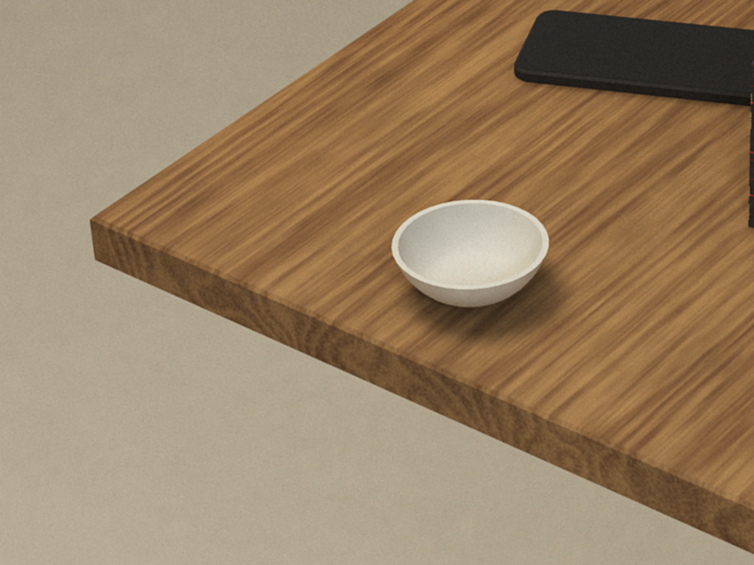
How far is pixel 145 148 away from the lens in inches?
118.73

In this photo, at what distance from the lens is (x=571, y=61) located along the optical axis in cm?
164.6

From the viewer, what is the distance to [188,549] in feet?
8.19

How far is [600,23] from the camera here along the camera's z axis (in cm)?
167.9

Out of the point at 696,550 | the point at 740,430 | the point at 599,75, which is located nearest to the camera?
the point at 740,430

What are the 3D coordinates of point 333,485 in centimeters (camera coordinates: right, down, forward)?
(-3.7, 17.5, 255.8)

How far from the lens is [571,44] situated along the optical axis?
5.450ft

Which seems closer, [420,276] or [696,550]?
[420,276]

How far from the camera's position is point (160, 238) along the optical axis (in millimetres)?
1540

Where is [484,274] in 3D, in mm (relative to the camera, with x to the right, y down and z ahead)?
(54, -4, 1491)

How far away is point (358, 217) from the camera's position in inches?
60.86

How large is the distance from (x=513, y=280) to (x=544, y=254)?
0.086 feet

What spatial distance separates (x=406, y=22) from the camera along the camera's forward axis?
170.7 cm

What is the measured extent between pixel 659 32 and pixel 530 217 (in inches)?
8.71

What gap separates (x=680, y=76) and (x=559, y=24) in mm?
88

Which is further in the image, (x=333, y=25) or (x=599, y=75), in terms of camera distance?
(x=333, y=25)

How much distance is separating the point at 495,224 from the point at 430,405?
0.11 m

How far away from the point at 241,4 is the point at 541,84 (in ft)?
5.35

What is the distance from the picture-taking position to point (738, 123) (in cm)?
160.0

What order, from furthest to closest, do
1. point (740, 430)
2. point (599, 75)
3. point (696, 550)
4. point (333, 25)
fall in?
point (333, 25) → point (696, 550) → point (599, 75) → point (740, 430)

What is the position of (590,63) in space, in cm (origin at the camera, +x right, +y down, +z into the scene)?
(11.9, -12.2, 164.3)

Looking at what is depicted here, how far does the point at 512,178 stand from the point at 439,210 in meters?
0.08
